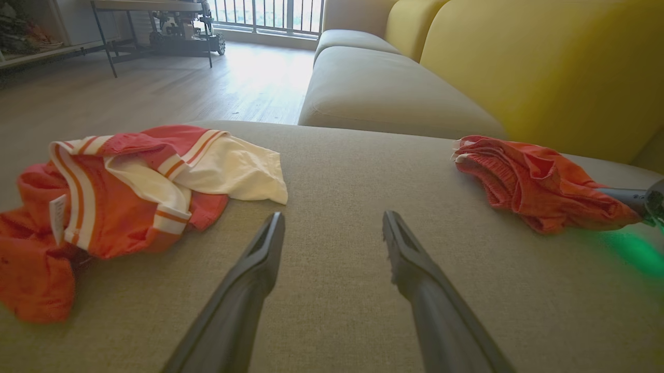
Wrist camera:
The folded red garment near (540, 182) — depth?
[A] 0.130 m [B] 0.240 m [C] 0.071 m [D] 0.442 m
B
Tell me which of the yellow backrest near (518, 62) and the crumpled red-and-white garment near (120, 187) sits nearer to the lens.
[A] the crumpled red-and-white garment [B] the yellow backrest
A
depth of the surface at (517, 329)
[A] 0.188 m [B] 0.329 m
A
